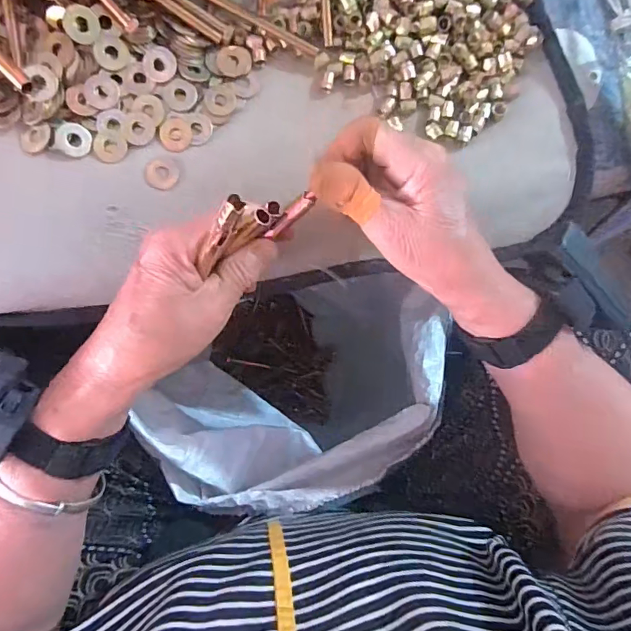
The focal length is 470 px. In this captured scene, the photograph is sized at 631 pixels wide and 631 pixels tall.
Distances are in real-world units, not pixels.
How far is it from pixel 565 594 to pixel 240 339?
0.58 m

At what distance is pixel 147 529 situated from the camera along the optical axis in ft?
1.25

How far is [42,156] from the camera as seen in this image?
30.7 cm

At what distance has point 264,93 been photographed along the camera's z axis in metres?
0.33

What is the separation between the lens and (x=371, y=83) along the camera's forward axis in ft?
1.10

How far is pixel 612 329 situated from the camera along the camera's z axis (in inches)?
14.01

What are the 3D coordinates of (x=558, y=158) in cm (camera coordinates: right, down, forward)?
(17.4, -11.3, 33.9)

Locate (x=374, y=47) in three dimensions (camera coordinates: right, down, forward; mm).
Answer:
(41, -186, 329)

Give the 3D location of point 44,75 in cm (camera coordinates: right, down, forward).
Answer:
(-17.1, -15.2, 29.9)

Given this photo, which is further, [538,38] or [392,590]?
[538,38]

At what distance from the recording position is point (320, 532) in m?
0.32

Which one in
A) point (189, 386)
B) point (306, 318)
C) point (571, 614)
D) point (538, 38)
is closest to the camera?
point (571, 614)

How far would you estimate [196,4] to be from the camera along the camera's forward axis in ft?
1.04

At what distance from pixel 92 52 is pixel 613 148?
1.205 feet

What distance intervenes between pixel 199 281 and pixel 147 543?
0.24 meters

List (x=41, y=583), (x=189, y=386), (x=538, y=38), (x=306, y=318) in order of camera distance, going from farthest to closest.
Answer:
(x=306, y=318), (x=189, y=386), (x=538, y=38), (x=41, y=583)

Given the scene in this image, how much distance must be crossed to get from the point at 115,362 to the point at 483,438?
29.2cm

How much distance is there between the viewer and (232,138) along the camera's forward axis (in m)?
0.33

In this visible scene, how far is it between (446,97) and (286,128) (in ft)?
0.38

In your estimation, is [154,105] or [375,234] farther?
[154,105]

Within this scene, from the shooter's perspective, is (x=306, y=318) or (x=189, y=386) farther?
(x=306, y=318)

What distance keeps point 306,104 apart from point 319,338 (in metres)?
0.48

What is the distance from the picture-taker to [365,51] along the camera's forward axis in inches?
12.99
